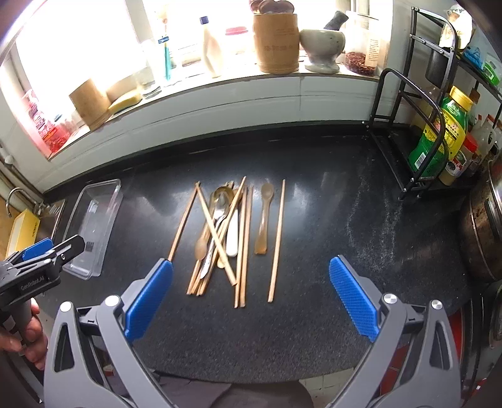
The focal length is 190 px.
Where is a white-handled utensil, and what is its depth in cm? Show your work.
Location: (233, 235)
Edge pixels: (231, 257), (233, 213)
Span in pixels = √((233 − 231)² + (257 − 213)²) = 44 px
Real span ≈ 8.1 cm
Depth = focal length × real span / span in pixels = 190 × 8.1 / 44 = 35.0 cm
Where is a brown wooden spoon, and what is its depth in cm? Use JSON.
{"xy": [265, 217], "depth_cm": 35.3}
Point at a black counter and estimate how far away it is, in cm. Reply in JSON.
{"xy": [314, 195], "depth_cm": 37.0}
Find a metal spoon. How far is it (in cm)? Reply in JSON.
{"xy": [220, 204], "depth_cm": 35.6}
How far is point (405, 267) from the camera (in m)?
0.263
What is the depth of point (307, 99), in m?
0.382
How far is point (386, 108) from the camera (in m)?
0.365
